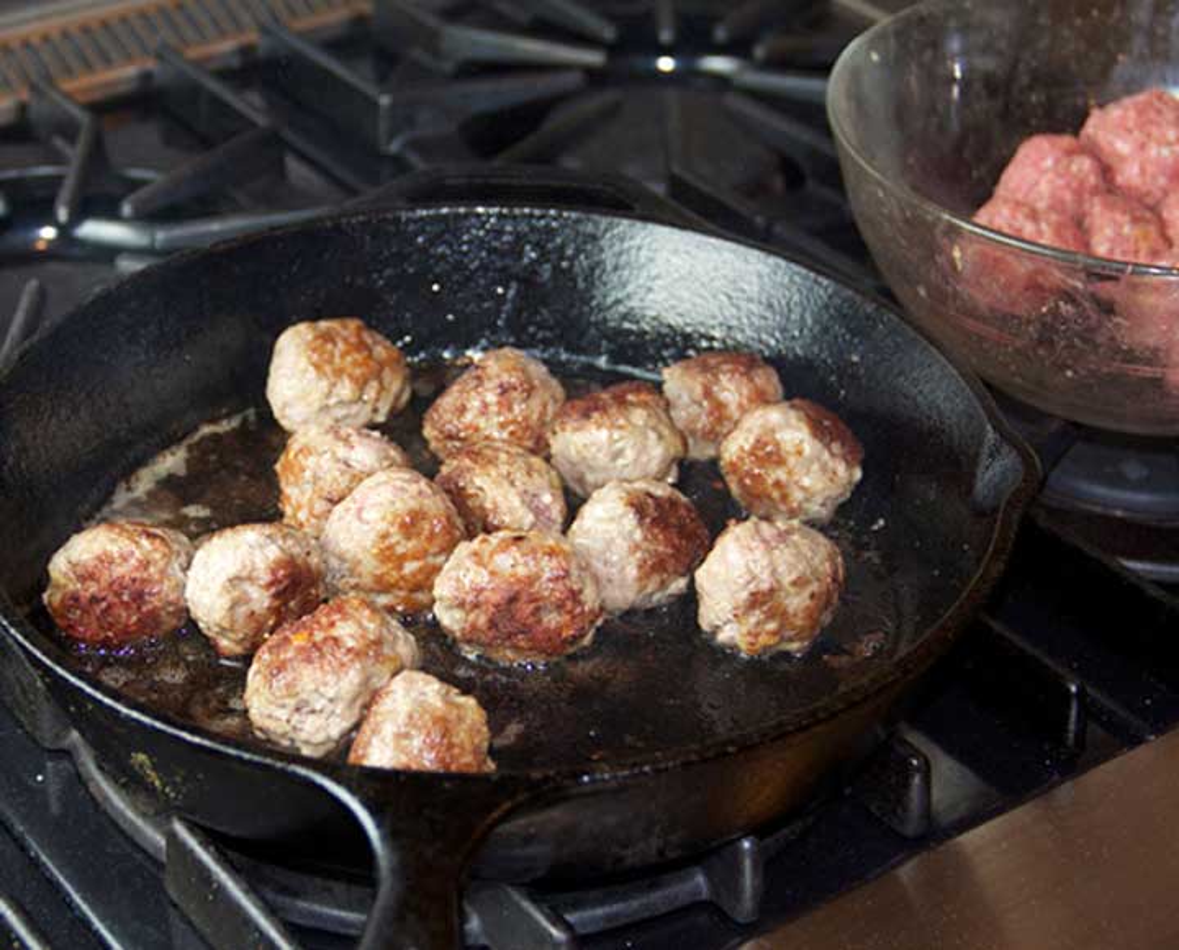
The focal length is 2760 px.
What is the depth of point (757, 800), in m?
0.67
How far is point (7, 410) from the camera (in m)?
0.79
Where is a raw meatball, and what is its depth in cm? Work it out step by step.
Location: (325, 674)
Endpoints: (256, 731), (392, 618)
Size in pixels = √((392 - 256)² + (731 - 618)²) = 177 px
Real size ≈ 4.6 cm
Distance from the camera = focal length · real size / size in pixels = 2760 · 4.6 / 177 = 71.7 cm
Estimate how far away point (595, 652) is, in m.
0.77
